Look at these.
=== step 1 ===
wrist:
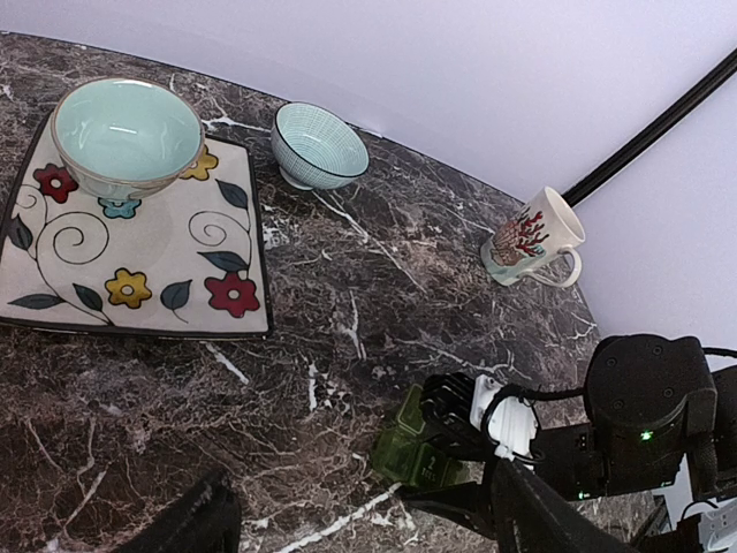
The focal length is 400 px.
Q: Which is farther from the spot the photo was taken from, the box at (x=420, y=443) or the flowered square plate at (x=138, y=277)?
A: That would be the box.
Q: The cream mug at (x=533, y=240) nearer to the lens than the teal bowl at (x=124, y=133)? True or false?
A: false
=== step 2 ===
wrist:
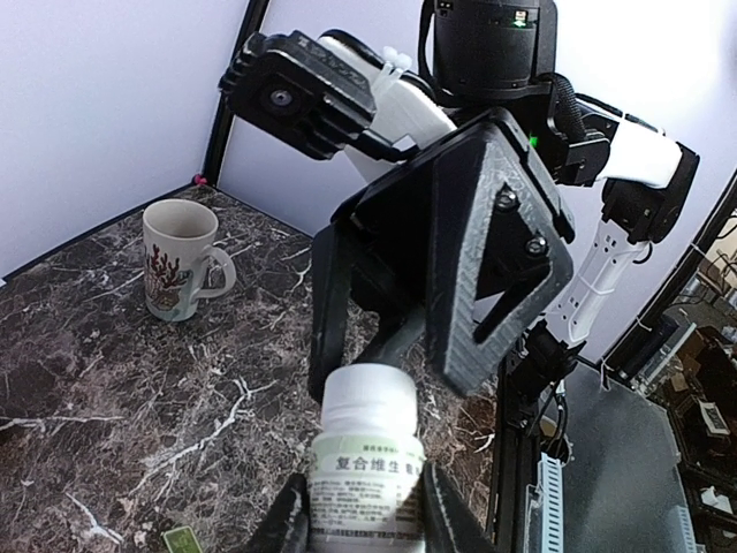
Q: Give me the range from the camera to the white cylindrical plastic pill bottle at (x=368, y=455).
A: It's 82 millimeters away.
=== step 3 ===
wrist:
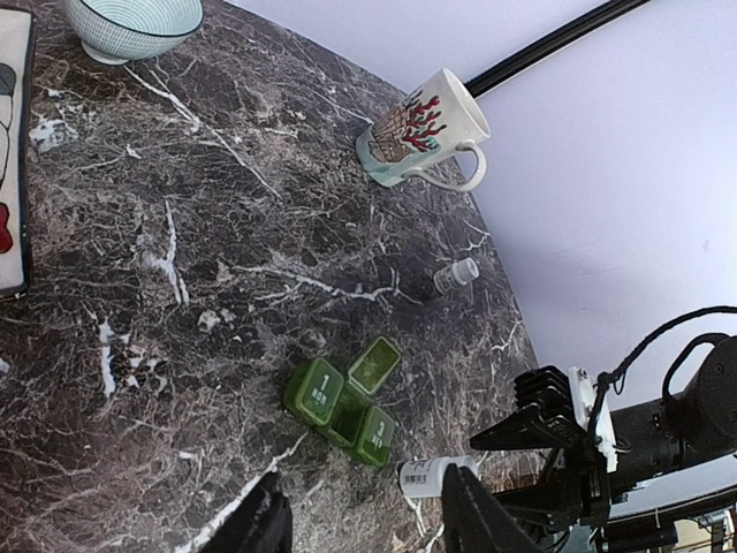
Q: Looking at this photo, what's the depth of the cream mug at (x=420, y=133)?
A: Maybe 395 millimeters.
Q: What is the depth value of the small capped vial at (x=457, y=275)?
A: Its depth is about 449 millimeters.
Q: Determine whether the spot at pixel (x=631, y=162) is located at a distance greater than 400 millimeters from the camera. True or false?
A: true
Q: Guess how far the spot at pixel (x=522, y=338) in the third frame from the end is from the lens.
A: 516 millimeters.
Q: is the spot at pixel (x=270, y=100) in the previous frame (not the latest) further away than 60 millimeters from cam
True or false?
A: true
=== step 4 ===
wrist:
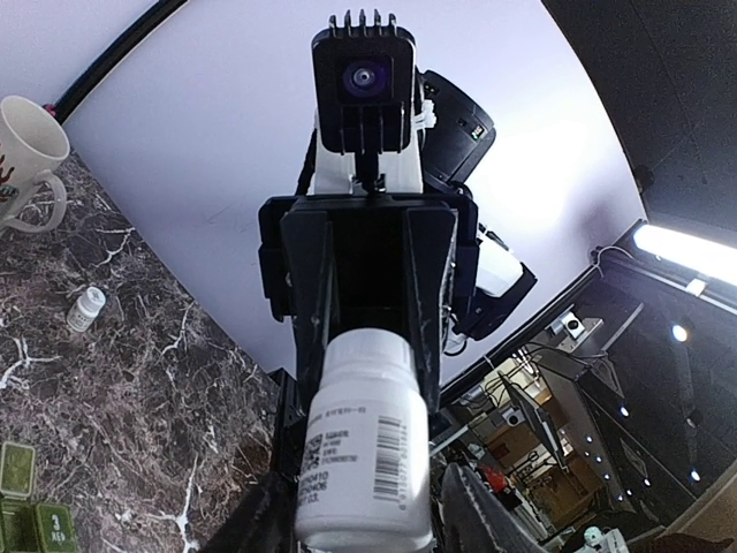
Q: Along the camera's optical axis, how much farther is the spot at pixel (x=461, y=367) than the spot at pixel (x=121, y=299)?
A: 380 millimeters.
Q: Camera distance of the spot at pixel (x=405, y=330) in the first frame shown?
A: Its depth is about 395 millimeters.
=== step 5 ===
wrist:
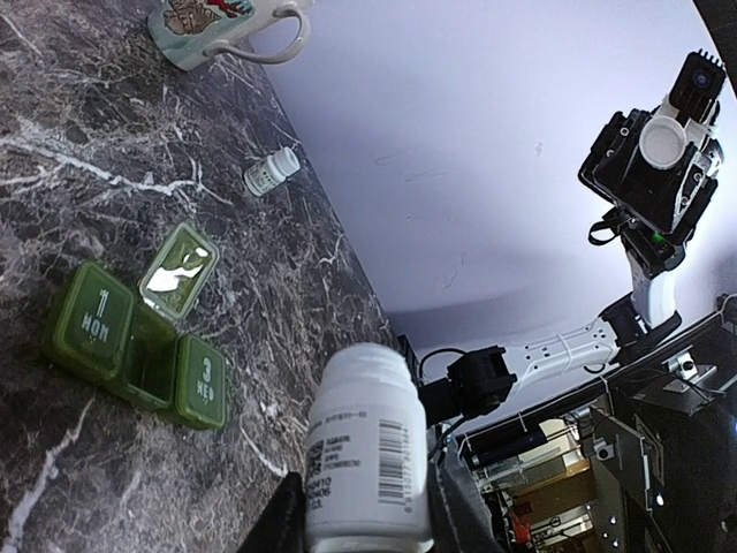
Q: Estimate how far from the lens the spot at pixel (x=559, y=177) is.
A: It's 667 millimeters away.
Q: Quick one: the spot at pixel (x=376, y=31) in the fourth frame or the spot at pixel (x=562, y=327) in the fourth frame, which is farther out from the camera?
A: The spot at pixel (x=562, y=327) in the fourth frame, I'd say.
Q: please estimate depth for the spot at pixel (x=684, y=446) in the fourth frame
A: Its depth is about 3217 millimeters.
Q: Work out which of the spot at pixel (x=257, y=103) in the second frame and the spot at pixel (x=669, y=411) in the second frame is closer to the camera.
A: Going with the spot at pixel (x=257, y=103) in the second frame.
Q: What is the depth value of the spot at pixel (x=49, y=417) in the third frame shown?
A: Close to 137 millimeters.
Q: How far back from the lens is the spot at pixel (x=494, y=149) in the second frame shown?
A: Its depth is about 115 millimeters.
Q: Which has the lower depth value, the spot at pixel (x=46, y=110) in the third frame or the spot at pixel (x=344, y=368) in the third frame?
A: I'd say the spot at pixel (x=46, y=110) in the third frame.
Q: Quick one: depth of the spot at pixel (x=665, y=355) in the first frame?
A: It's about 161 millimeters away.
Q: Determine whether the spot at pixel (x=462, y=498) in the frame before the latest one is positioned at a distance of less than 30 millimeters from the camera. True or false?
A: false
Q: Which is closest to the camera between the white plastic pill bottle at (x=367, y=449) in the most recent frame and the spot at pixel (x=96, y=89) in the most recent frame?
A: Looks like the white plastic pill bottle at (x=367, y=449) in the most recent frame.
